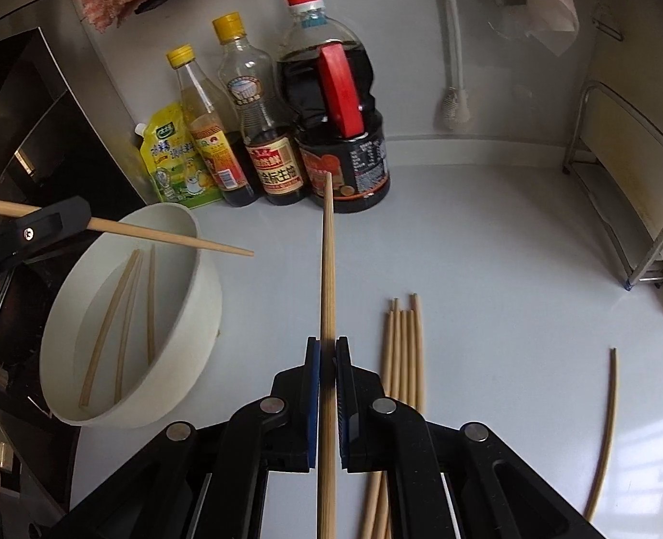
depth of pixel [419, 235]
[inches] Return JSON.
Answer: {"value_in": 12.4}
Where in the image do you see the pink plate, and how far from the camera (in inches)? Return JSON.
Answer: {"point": null, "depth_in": null}
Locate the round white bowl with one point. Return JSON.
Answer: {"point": [206, 299]}
